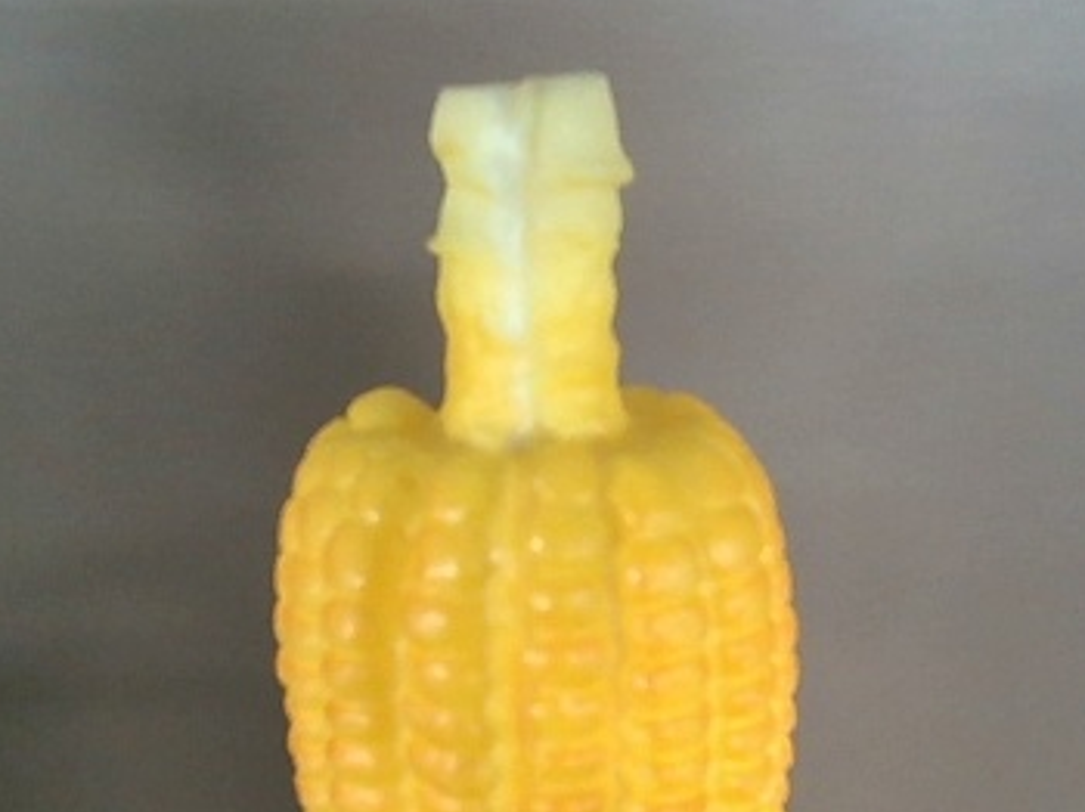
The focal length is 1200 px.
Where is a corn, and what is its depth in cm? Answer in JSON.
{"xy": [540, 633], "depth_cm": 10.2}
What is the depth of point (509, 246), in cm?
10.9
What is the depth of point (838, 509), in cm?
25.2
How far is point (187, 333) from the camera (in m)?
0.238
